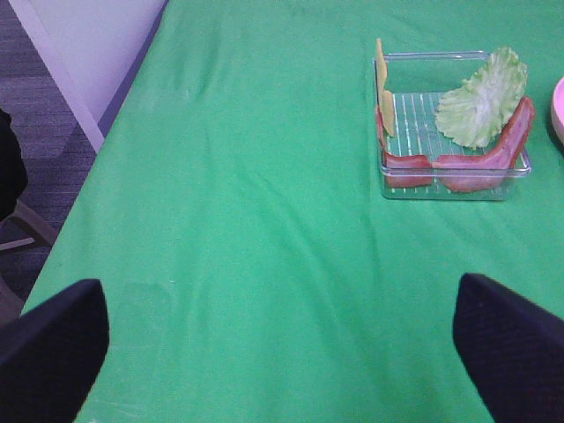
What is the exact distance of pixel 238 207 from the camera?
0.45 m

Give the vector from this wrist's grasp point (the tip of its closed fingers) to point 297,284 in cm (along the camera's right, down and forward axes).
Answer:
(1.6, 5.1, 27.1)

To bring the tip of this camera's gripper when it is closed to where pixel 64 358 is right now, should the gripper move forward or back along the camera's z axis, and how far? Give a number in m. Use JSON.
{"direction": "back", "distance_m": 0.022}

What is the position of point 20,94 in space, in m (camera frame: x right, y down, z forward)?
(-0.972, -0.365, 1.645)

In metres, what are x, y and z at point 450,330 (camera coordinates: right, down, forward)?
(0.138, 0.112, 0.356)

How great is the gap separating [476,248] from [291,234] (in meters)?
0.17

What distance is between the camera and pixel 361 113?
0.53 m

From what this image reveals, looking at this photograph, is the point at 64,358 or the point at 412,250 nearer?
the point at 64,358

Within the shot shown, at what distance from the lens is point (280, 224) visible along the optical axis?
435 mm

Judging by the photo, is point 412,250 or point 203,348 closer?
point 203,348

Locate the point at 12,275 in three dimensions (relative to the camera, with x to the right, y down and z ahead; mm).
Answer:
(-634, 197, 1041)

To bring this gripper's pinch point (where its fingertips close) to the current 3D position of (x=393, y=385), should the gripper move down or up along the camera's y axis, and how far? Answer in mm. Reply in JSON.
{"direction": "down", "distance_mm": 115}

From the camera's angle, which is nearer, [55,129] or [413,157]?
[413,157]

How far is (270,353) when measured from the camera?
0.35m

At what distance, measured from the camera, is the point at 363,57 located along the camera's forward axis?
607mm

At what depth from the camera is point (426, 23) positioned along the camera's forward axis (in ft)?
2.13

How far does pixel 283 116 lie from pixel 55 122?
4.147 ft

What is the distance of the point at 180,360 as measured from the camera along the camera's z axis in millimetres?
357

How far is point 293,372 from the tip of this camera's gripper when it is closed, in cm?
24.9

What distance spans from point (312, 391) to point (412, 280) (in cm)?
12.9

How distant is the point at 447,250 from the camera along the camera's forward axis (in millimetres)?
403

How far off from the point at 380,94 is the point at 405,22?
260 mm

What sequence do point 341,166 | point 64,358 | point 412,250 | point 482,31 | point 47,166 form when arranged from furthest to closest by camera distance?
point 47,166
point 482,31
point 341,166
point 412,250
point 64,358

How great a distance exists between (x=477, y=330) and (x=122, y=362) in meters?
0.33

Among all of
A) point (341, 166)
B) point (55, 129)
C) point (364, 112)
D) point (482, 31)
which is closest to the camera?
point (341, 166)

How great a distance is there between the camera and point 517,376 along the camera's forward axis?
0.09 metres

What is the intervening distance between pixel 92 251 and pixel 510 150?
413mm
